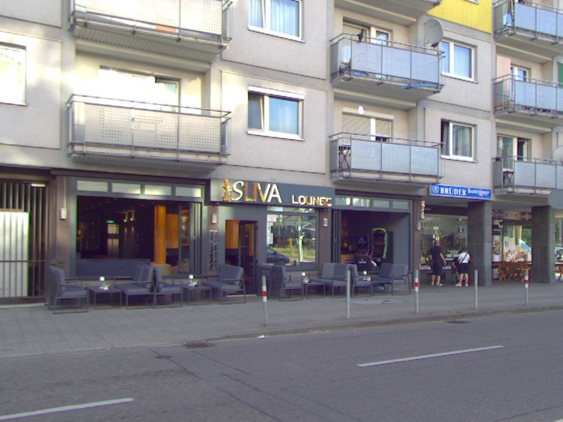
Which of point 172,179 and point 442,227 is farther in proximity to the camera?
point 442,227

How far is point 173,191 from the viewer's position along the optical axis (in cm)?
1414

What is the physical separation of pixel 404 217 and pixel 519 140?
825 cm

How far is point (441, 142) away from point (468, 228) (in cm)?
348

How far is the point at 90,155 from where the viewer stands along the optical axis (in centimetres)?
1254

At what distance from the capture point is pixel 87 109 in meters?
12.2

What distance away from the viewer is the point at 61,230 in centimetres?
1263

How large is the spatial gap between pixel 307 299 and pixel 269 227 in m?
2.86

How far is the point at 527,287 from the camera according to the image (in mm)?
17748

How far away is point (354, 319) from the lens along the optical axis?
10.8 m

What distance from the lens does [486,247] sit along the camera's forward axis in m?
19.9

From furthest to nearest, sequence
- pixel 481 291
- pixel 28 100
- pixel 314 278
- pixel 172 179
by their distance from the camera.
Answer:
pixel 481 291
pixel 314 278
pixel 172 179
pixel 28 100

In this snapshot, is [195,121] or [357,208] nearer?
[195,121]

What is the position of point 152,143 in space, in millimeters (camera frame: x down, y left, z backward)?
(-1529, 3060, -12701)

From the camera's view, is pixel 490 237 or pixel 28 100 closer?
pixel 28 100

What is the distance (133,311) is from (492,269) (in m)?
18.2

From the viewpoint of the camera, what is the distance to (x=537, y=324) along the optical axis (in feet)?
34.3

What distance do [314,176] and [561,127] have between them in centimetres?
1257

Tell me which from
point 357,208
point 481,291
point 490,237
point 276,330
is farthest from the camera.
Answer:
point 490,237

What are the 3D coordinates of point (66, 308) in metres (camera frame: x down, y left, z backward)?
(2.03, 4.62, -11.31)

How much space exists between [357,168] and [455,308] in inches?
208

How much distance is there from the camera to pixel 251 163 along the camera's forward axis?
15.0 metres

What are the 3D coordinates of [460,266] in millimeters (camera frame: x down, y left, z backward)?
(2002, -6712, -19830)
